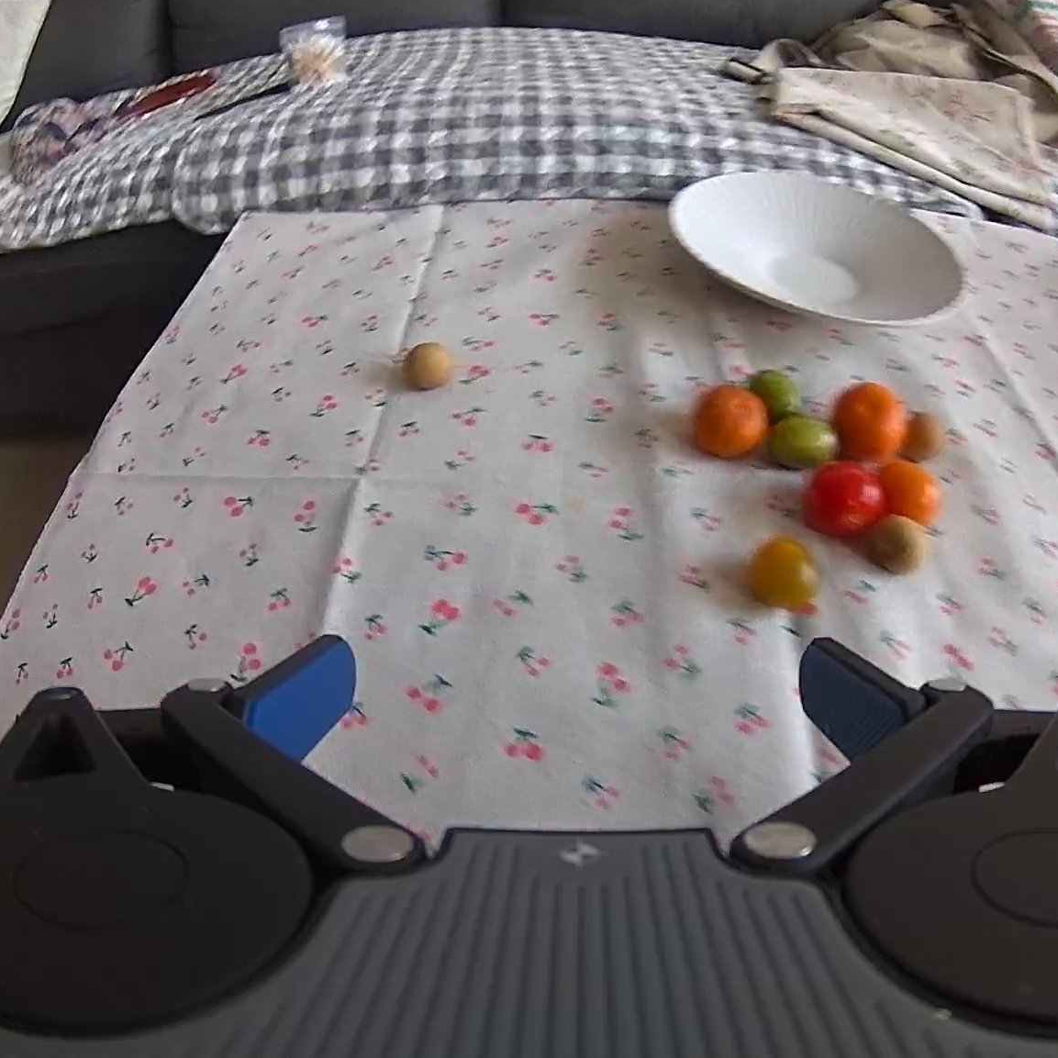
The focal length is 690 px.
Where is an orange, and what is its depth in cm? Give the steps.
Location: (731, 422)
Opposite edges: (696, 413), (766, 431)
Apparent span = √((766 − 696)² + (431 − 413)²) = 72 px
Physical span ≈ 3.7 cm
Distance from the camera = focal length × physical span ÷ apparent span = 690 × 3.7 ÷ 72 = 35.5 cm
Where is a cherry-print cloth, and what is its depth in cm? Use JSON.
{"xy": [522, 542], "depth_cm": 31.0}
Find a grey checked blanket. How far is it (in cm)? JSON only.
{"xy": [492, 111], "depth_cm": 53.7}
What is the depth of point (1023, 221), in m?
0.53
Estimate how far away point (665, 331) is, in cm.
41.2
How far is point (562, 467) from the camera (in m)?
0.34
